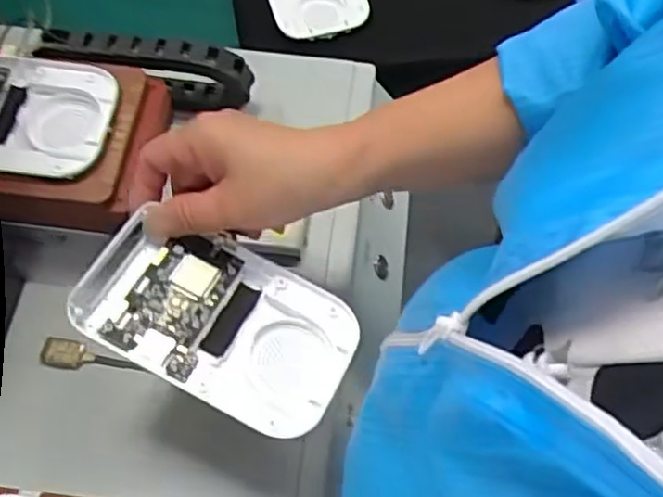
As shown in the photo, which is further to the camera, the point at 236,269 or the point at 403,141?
the point at 236,269

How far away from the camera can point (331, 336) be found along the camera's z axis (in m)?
0.440

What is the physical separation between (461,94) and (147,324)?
0.753 ft

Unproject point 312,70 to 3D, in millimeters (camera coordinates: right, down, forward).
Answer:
(-20, -180, 714)

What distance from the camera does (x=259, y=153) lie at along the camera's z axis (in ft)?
1.383

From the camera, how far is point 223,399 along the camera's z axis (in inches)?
16.05

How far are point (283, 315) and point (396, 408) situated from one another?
152 mm

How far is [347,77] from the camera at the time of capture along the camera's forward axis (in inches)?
28.29

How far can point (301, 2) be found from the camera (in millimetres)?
846

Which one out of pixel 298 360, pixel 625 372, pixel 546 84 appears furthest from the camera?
pixel 298 360

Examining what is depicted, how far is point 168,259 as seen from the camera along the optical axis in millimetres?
455

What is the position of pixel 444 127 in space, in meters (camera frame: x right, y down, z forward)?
(0.065, -0.070, 0.407)

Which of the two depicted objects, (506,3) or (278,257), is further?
(506,3)

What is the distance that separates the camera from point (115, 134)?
0.546m

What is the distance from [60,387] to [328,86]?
390 mm

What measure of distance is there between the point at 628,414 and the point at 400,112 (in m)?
0.254

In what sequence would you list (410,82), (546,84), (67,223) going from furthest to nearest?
(410,82) > (67,223) > (546,84)

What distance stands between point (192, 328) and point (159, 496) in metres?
0.135

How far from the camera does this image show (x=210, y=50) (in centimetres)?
62.2

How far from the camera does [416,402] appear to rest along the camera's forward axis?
288mm

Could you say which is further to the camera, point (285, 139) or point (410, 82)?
point (410, 82)

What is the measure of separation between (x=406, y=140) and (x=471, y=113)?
40 millimetres

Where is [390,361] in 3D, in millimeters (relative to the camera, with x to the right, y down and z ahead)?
(28, 53, 334)
